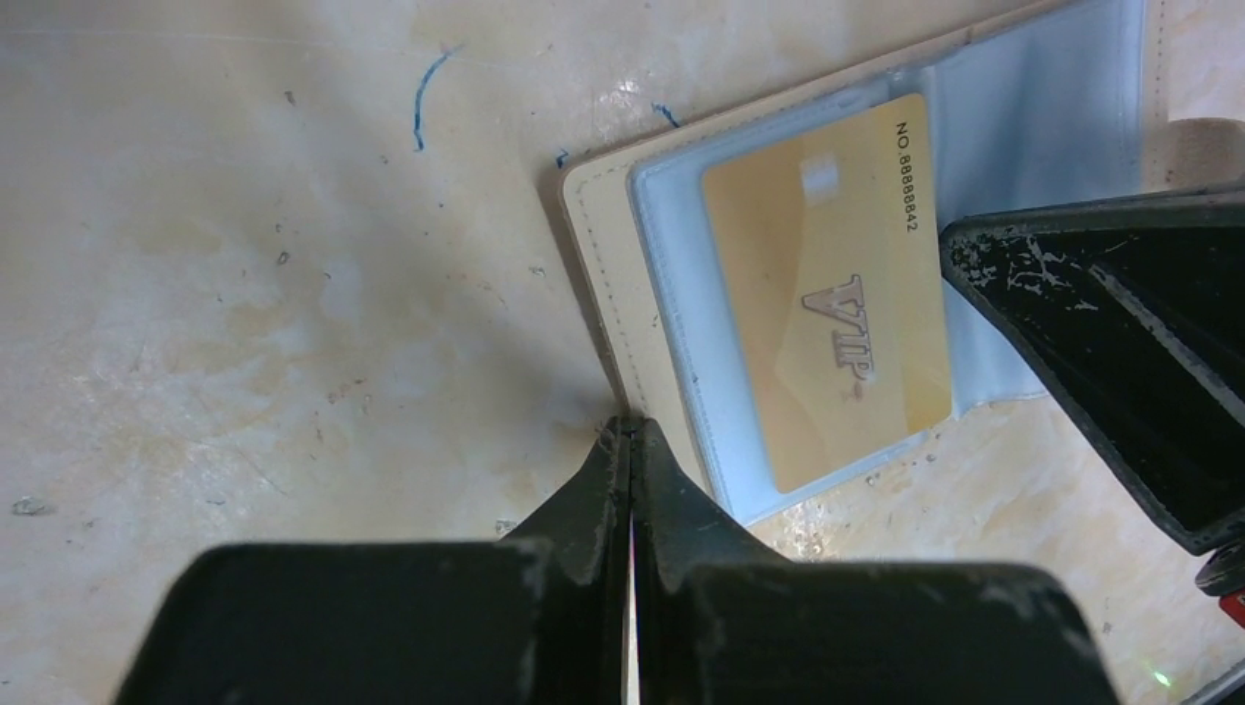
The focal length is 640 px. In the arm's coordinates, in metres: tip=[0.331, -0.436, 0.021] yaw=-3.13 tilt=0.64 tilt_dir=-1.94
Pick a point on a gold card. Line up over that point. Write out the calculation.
Gold card: at (818, 201)
Spot straight below the gripper: (627, 426)
Gap right in the image ≈ 0.041 m
Gap up in the image ≈ 0.053 m
Image right, in the arm's axes = (cos(yaw), sin(yaw)) = (cos(-3.13), sin(-3.13)) = (-1.000, -0.012)
Image up, in the arm's axes = (-sin(yaw), cos(yaw)) = (0.012, -1.000)
Move = gap right × image right + gap up × image up = 0.041 × (-1.000, -0.012) + 0.053 × (0.012, -1.000) = (-0.040, -0.053) m
Goal = tip + move = (0.331, -0.436) + (-0.040, -0.053) = (0.291, -0.489) m
Distance to move = √((-0.040)² + (-0.053)²) = 0.066 m
Lined up to begin with (within 0.02 m)? 0.066 ≥ 0.02, so no
